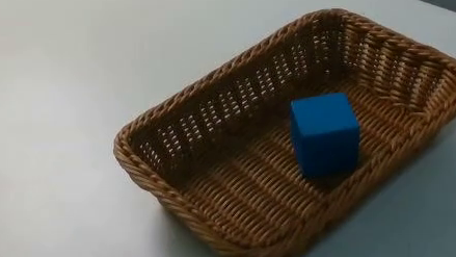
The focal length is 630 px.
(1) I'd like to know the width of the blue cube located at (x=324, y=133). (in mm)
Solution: I'd say 60 mm.
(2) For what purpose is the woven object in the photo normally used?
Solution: It is normally used for holding or carrying items.
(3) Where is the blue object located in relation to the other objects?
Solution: The blue object is inside the brown wicker container.
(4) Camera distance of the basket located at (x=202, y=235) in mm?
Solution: Roughly 458 mm.
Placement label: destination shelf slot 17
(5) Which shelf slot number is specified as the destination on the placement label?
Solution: The specified destination is shelf slot 17.
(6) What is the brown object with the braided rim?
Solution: A wicker basket
